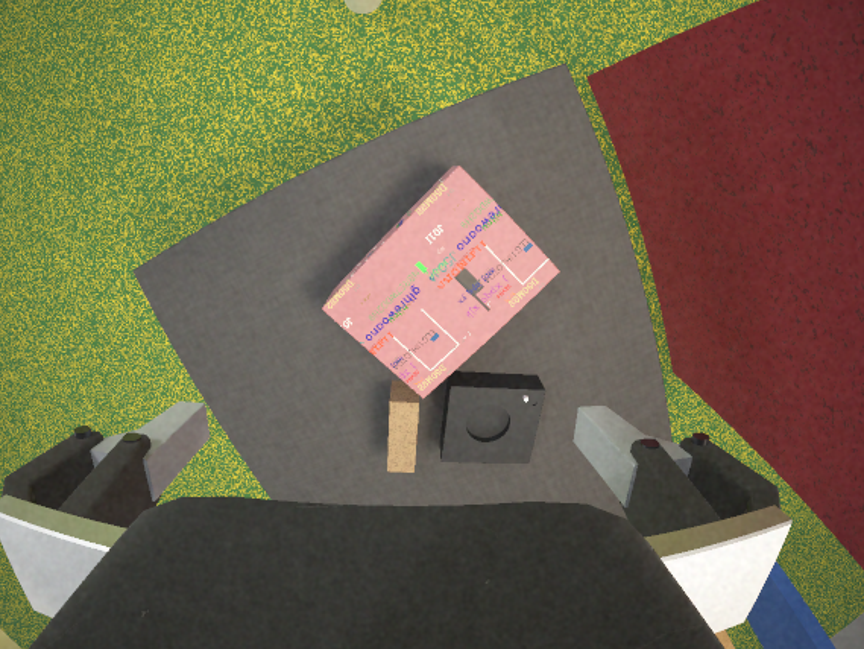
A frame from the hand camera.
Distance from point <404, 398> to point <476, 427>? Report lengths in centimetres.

About 9.6 centimeters

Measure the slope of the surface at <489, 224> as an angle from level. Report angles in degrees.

About 0 deg

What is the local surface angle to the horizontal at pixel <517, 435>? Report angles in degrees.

About 1 deg

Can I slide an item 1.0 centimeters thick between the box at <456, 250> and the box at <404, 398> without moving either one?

Yes

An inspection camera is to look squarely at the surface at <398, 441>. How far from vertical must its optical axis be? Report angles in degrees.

About 0 deg

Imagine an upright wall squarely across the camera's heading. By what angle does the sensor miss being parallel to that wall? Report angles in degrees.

About 70 deg

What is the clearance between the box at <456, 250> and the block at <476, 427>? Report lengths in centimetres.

About 2.3 centimeters

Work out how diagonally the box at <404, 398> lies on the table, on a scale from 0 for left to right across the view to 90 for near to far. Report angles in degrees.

About 87 deg

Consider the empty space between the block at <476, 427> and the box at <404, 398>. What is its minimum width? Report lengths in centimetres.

About 3.1 centimeters

